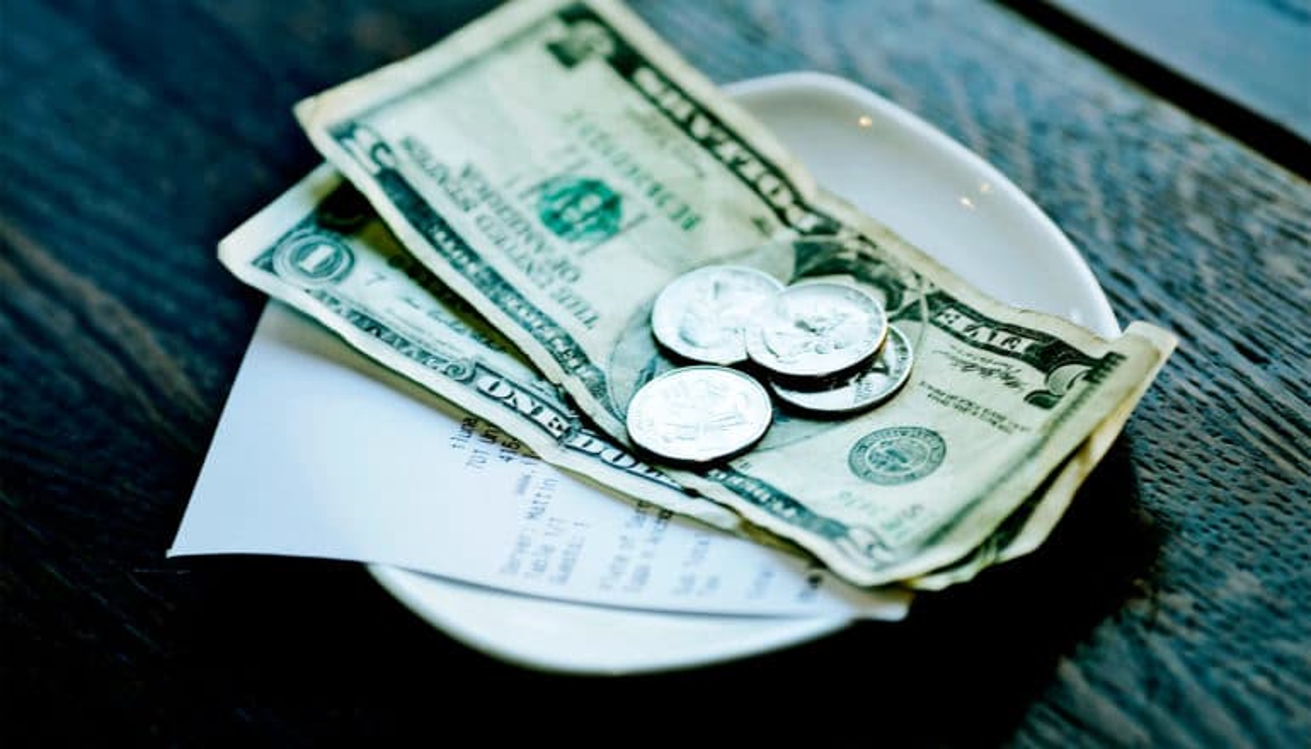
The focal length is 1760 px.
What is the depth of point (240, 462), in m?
0.286
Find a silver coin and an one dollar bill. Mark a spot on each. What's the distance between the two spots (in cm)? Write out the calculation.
Silver coin: pixel (698, 414), depth ≈ 28.7 cm
One dollar bill: pixel (428, 334), depth ≈ 30.7 cm
Offset in the image plane ≈ 4.8 cm
Depth offset = 30.7 − 28.7 = 2.0 cm
Distance = √(offset in the image plane² + depth offset²) = √(4.8² + 2.0²) = 5.2 cm
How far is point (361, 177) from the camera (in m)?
0.328
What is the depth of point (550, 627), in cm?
26.1
